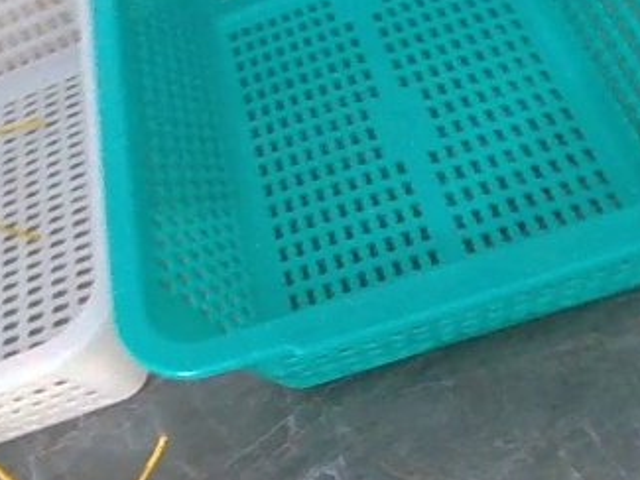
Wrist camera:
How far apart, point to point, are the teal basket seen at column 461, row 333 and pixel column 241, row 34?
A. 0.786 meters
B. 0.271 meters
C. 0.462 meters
B
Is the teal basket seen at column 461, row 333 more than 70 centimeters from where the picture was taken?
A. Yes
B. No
B
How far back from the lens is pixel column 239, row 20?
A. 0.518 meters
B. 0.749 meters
A
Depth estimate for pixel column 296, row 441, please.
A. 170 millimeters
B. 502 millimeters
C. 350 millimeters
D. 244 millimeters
C
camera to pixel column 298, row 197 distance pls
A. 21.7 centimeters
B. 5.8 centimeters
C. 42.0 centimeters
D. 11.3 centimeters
C
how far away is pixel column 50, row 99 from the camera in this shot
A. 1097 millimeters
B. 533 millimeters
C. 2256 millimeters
B
